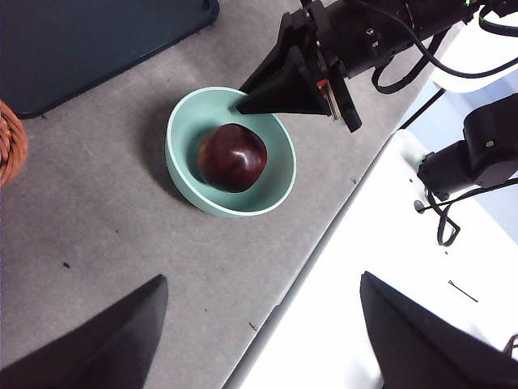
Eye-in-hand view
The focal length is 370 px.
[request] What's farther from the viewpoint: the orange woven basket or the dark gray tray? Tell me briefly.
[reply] The dark gray tray is further away.
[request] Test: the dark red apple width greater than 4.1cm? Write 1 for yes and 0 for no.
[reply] 1
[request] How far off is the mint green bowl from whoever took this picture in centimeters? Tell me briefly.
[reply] 33.8cm.
